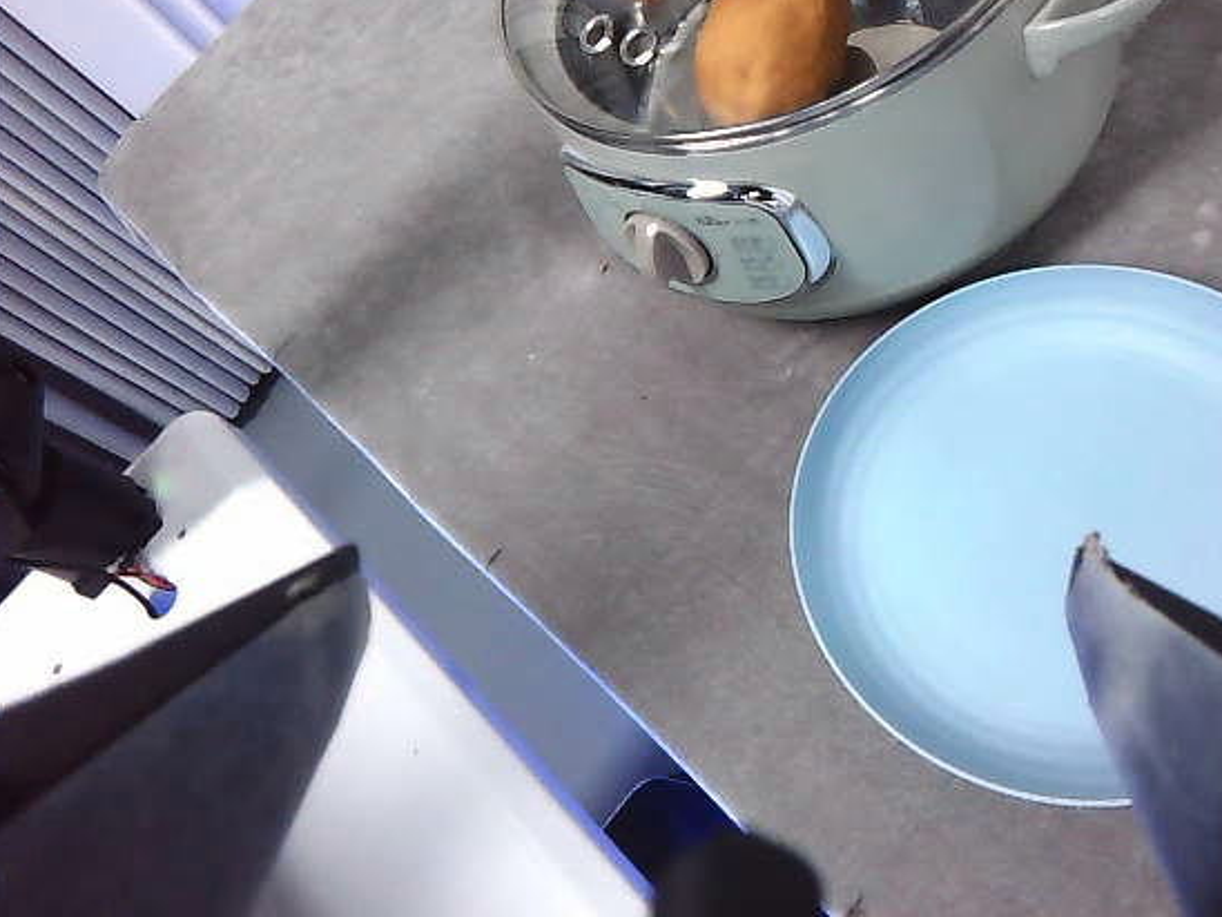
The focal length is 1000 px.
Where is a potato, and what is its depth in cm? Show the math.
Pixel: (772, 47)
Endpoints: (699, 43), (851, 19)
Span in pixels = sqrt((851 - 699)^2 + (43 - 19)^2) = 154 px
Physical span ≈ 6.6 cm
Distance from the camera = focal length * physical span / span in pixels = 1000 * 6.6 / 154 = 42.9 cm
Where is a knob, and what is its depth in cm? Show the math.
Pixel: (667, 253)
Endpoints: (624, 232), (710, 270)
Span in pixels = sqrt((710 - 624)^2 + (270 - 232)^2) = 94 px
Physical span ≈ 3.9 cm
Distance from the camera = focal length * physical span / span in pixels = 1000 * 3.9 / 94 = 41.5 cm
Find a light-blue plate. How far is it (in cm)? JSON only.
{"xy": [1049, 404], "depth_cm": 39.9}
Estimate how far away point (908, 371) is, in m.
0.42
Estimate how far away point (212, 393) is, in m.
1.64
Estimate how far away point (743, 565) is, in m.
0.42
